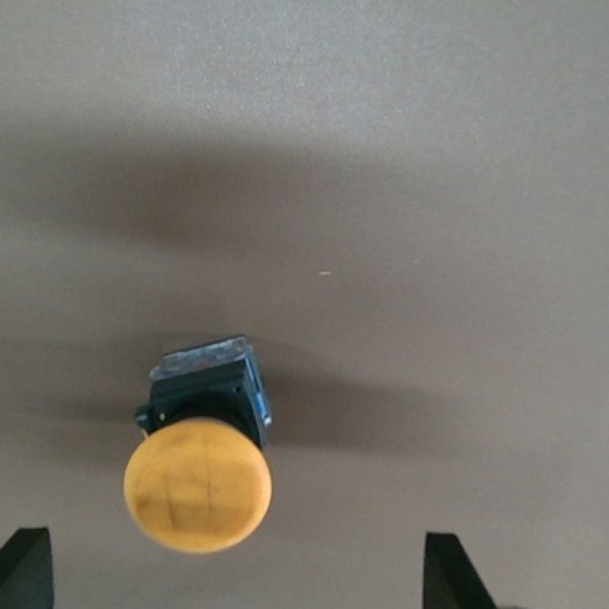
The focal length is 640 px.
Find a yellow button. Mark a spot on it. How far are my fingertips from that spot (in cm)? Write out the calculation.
Where the fingertips would meet: pixel (244, 549), depth ≈ 16.4 cm
Yellow button: pixel (200, 475), depth ≈ 16.5 cm
Ahead = object depth − fingertip depth = 16.5 − 16.4 = 0.1 cm
Right of the fingertips ≈ -1.1 cm
Down from the fingertips ≈ -1.9 cm
Distance = √(ahead² + right² + down²) = √(0.1² + (-1.1)² + (-1.9)²) = 2.2 cm
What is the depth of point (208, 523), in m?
0.169
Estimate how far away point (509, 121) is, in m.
0.220
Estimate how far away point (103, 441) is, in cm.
24.4
